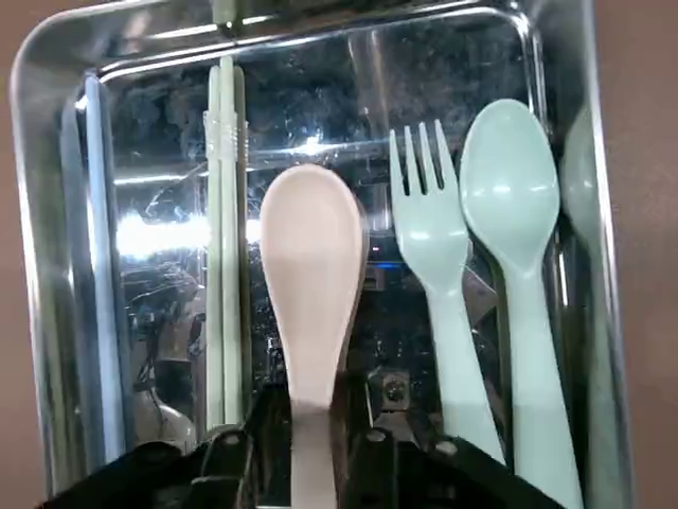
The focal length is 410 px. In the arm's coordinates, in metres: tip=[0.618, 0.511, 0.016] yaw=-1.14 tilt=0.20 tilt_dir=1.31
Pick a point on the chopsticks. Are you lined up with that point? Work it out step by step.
Chopsticks: at (222, 234)
Going straight down, the gripper lands at: (317, 400)
Gap right in the picture ≈ -0.037 m
Gap up in the picture ≈ 0.063 m
Picture right, in the arm's axes = (cos(yaw), sin(yaw)) = (cos(-1.14), sin(-1.14)) = (0.418, -0.909)
Picture up, in the arm's axes = (-sin(yaw), cos(yaw)) = (0.909, 0.418)
Move = gap right × picture right + gap up × picture up = -0.037 × (0.418, -0.909) + 0.063 × (0.909, 0.418) = (0.042, 0.060) m
Target = tip + move = (0.618, 0.511) + (0.042, 0.060) = (0.660, 0.571) m
Length of the move = √(0.042² + 0.060²) = 0.073 m
Lined up (within 0.02 m)? 0.073 ≥ 0.02, so no
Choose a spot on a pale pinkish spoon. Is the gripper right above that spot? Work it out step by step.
Pale pinkish spoon: at (313, 255)
Going straight down, the gripper lands at: (317, 400)
Gap right in the picture ≈ 0.002 m
Gap up in the picture ≈ 0.055 m
Picture right, in the arm's axes = (cos(yaw), sin(yaw)) = (cos(-1.14), sin(-1.14)) = (0.418, -0.909)
Picture up, in the arm's axes = (-sin(yaw), cos(yaw)) = (0.909, 0.418)
Move = gap right × picture right + gap up × picture up = 0.002 × (0.418, -0.909) + 0.055 × (0.909, 0.418) = (0.051, 0.021) m
Target = tip + move = (0.618, 0.511) + (0.051, 0.021) = (0.669, 0.532) m
Length of the move = √(0.051² + 0.021²) = 0.055 m
Lined up (within 0.02 m)? 0.055 ≥ 0.02, so no
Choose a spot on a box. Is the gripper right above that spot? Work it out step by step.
Box: at (42, 212)
Going straight down, the gripper lands at: (317, 400)
Gap right in the picture ≈ -0.104 m
Gap up in the picture ≈ 0.073 m
Picture right, in the arm's axes = (cos(yaw), sin(yaw)) = (cos(-1.14), sin(-1.14)) = (0.418, -0.909)
Picture up, in the arm's axes = (-sin(yaw), cos(yaw)) = (0.909, 0.418)
Move = gap right × picture right + gap up × picture up = -0.104 × (0.418, -0.909) + 0.073 × (0.909, 0.418) = (0.023, 0.125) m
Target = tip + move = (0.618, 0.511) + (0.023, 0.125) = (0.641, 0.636) m
Length of the move = √(0.023² + 0.125²) = 0.127 m
Lined up (within 0.02 m)? 0.127 ≥ 0.02, so no
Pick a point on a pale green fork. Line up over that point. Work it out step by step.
Pale green fork: at (430, 243)
Going straight down, the gripper lands at: (317, 400)
Gap right in the picture ≈ 0.042 m
Gap up in the picture ≈ 0.059 m
Picture right, in the arm's axes = (cos(yaw), sin(yaw)) = (cos(-1.14), sin(-1.14)) = (0.418, -0.909)
Picture up, in the arm's axes = (-sin(yaw), cos(yaw)) = (0.909, 0.418)
Move = gap right × picture right + gap up × picture up = 0.042 × (0.418, -0.909) + 0.059 × (0.909, 0.418) = (0.071, -0.014) m
Target = tip + move = (0.618, 0.511) + (0.071, -0.014) = (0.689, 0.497) m
Length of the move = √(0.071² + (-0.014)²) = 0.072 m
Lined up before the move (within 0.02 m)? 0.072 ≥ 0.02, so no
